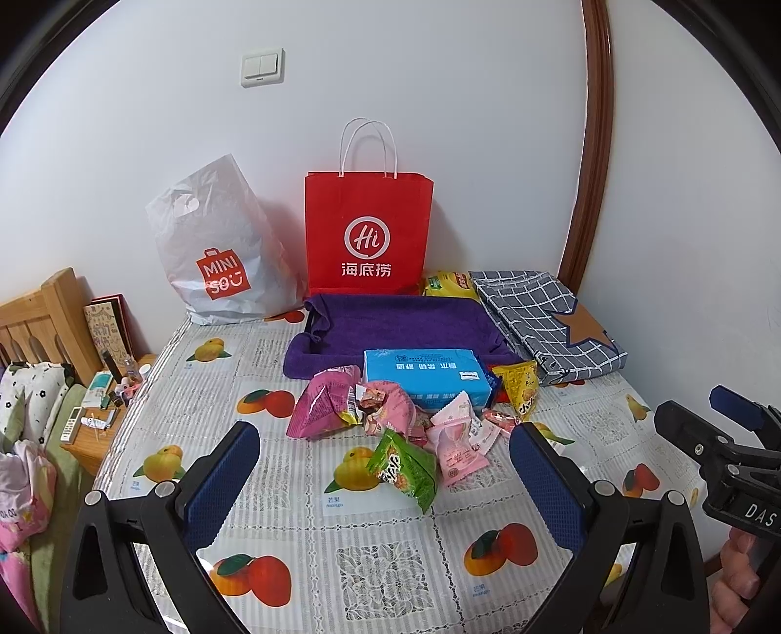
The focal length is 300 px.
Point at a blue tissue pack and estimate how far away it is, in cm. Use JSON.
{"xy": [432, 377], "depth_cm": 36.5}
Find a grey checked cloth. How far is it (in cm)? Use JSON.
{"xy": [519, 300], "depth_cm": 63.2}
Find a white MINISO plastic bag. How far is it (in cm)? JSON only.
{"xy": [223, 260], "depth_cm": 46.9}
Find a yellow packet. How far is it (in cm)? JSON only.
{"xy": [522, 384], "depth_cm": 37.9}
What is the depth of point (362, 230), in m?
0.53
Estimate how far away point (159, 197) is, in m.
0.36
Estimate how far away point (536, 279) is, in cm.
66.0
